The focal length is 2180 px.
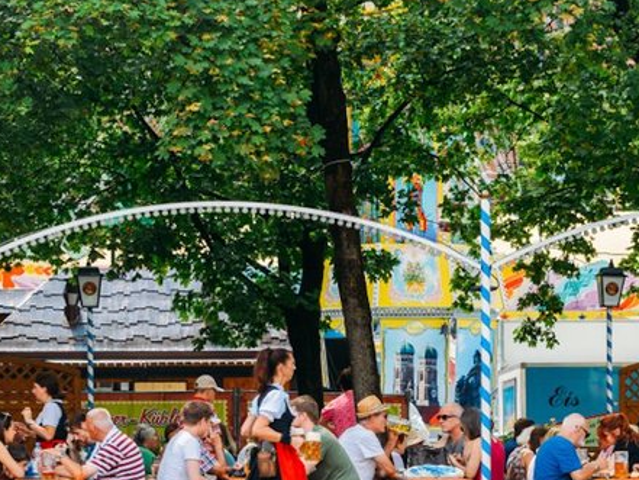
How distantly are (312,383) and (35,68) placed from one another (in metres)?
7.81

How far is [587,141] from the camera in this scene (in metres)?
29.7

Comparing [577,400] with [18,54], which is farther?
[577,400]

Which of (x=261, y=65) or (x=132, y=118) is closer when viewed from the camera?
(x=261, y=65)

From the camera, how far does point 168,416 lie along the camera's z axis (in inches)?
1224

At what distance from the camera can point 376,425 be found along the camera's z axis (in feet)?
63.8

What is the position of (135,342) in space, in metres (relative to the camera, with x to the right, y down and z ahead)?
(-3.23, 1.81, 38.14)

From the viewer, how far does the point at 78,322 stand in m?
36.3

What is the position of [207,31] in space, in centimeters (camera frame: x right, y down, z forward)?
(-121, -226, 2359)

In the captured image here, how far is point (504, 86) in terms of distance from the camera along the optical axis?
31774 mm

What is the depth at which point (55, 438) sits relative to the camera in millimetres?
20598

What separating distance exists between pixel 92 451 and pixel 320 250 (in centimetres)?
1152

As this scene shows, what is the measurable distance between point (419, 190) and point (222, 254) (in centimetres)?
469

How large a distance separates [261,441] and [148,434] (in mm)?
4322

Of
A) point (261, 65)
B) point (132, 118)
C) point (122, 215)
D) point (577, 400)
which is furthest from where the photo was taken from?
point (577, 400)

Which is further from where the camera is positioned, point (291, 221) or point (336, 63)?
point (291, 221)

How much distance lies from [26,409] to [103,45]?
4173 mm

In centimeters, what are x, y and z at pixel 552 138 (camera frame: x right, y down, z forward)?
(330, -143, 3089)

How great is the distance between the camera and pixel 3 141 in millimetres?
24030

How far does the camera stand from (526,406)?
148 feet

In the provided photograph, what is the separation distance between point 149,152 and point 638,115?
6514mm

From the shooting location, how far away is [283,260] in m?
31.7

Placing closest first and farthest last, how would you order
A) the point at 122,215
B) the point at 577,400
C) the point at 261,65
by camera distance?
1. the point at 122,215
2. the point at 261,65
3. the point at 577,400
